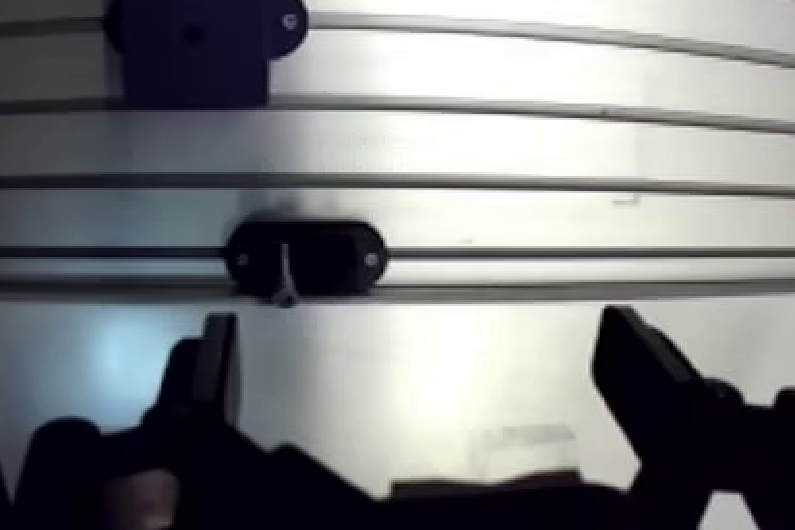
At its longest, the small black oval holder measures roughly 10.4 centimetres.
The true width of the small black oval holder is 5.0 centimetres.
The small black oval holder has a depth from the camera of 47.3 centimetres.
